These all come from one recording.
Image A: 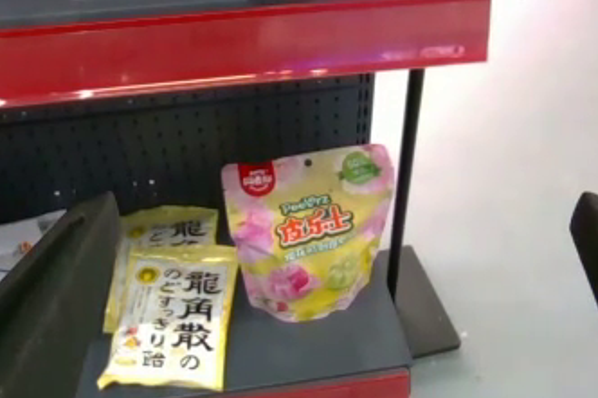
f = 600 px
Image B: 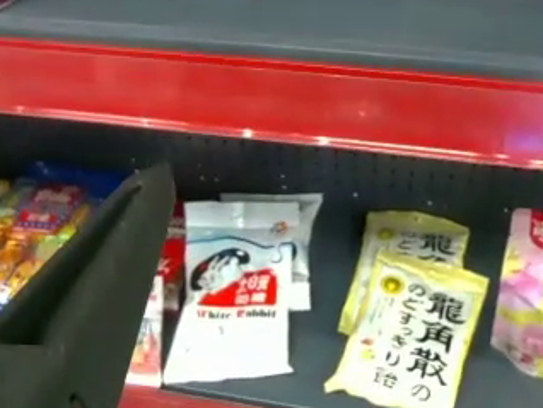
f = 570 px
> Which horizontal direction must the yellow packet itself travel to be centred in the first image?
right
